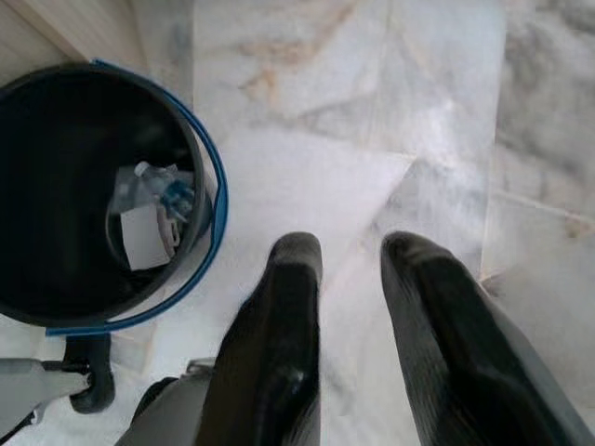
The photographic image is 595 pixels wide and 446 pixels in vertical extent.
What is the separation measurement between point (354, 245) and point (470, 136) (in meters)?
0.294

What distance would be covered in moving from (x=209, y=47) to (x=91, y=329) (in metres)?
0.544

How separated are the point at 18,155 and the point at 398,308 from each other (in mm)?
551

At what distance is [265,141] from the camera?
2.275ft

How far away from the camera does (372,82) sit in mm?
699

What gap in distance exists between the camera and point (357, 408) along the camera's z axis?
637mm

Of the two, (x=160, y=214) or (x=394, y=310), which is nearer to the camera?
(x=394, y=310)

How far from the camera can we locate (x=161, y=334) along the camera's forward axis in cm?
65.8

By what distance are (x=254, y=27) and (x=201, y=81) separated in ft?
0.480

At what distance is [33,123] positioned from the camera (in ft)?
1.525

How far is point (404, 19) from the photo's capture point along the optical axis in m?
0.711

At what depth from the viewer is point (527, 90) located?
0.689 meters

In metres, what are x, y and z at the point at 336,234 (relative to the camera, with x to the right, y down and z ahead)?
(0.070, 0.027, 0.671)

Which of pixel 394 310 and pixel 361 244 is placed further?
pixel 361 244

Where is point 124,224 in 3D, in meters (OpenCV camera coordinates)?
(-0.297, 0.008, 0.646)

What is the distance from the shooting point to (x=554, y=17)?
70.1 cm
